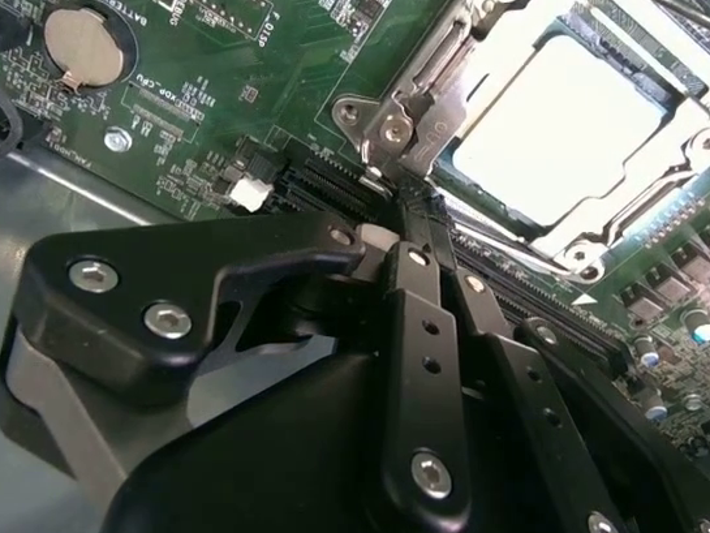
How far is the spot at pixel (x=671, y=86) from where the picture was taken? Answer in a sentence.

The distance between the lens and the spot at pixel (x=671, y=86) is 12.4 centimeters.

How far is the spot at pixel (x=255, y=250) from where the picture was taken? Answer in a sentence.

The distance between the lens and the spot at pixel (x=255, y=250) is 9.4 centimeters.

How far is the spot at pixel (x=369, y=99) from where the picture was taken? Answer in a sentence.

The distance between the lens and the spot at pixel (x=369, y=99) is 13.9 centimeters.

